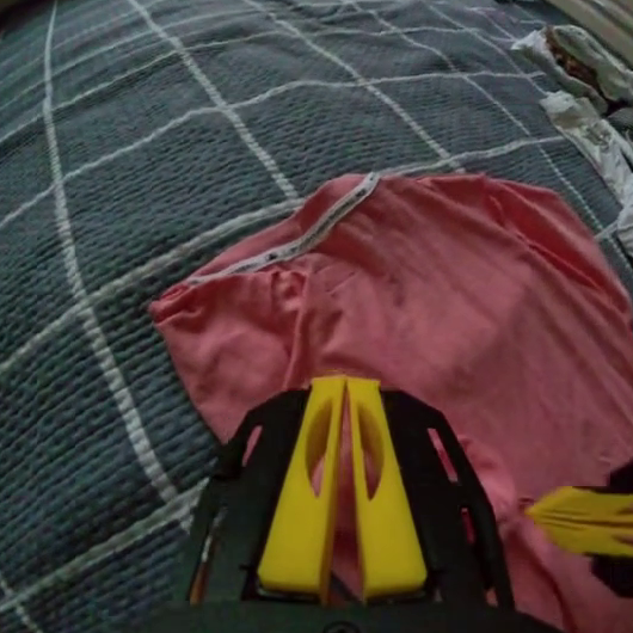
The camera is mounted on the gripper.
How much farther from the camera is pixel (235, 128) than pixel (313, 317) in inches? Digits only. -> 3.3
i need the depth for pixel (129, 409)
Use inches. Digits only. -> 7.6
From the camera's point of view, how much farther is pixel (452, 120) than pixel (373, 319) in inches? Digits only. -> 4.9
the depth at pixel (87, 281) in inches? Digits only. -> 8.8
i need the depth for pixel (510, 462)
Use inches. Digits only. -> 7.9
